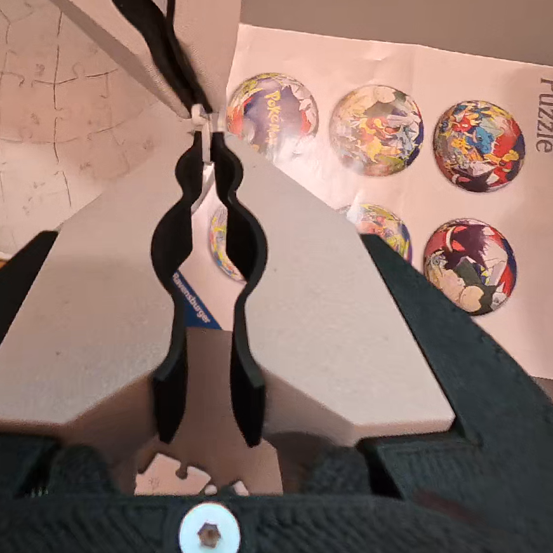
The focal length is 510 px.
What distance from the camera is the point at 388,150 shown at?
0.815 feet

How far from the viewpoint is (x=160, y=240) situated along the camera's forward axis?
0.305 ft

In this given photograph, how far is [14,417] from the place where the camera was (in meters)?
0.06

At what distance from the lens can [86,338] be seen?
7.4cm

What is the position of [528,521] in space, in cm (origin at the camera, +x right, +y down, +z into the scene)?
(2.6, 2.5, 6.4)

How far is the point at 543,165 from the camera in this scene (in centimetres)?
26.0

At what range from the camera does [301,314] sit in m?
0.08

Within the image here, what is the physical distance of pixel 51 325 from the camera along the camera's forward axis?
0.245 ft

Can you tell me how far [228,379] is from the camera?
245 mm

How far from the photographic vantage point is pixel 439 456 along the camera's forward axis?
0.224 ft
